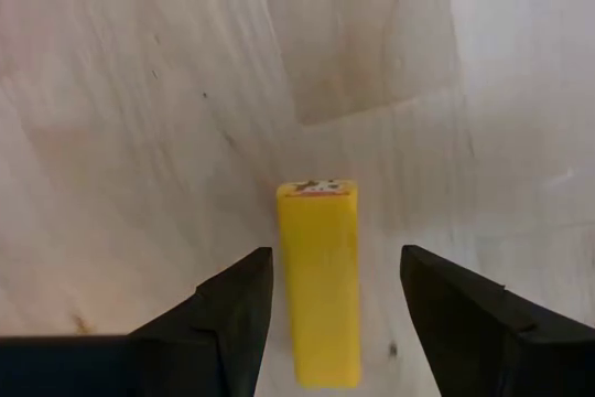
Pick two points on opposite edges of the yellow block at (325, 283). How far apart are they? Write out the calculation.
Physical size ≈ 2.3 cm
Edges: (285, 285), (359, 283)
Size in the image = √((359 − 285)² + (285 − 283)²) = 74 px
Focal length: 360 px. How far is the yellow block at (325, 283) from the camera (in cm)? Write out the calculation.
Depth = focal length × physical size / size in the image = 360 × 2.3 / 74 = 11.2 cm
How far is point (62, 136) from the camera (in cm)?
12.0
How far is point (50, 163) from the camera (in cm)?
12.5
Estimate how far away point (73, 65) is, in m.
0.11
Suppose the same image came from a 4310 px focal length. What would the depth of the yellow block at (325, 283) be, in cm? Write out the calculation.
Depth = focal length × physical size / size in the image = 4310 × 2.3 / 74 = 134.0 cm
